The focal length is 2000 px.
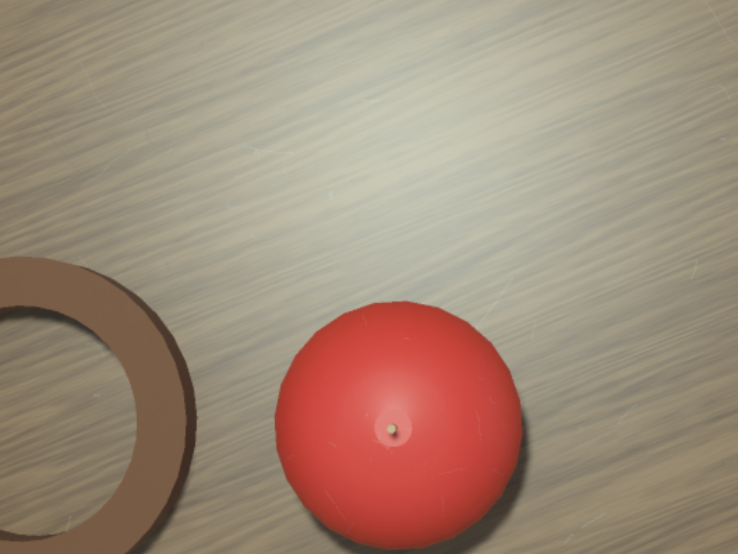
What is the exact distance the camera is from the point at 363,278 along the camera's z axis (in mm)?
662

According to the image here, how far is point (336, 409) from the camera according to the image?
593 millimetres

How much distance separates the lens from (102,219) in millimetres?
669

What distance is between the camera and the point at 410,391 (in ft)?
1.935

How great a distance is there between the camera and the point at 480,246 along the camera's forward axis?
26.01 inches

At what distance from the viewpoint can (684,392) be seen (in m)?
0.654

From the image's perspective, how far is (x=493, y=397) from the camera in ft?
1.968

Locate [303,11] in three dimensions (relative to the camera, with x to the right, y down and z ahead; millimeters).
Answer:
(-22, -89, 668)

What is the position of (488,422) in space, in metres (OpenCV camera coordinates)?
(0.036, 0.043, 0.597)

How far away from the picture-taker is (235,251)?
0.665m

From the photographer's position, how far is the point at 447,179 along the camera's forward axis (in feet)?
2.173
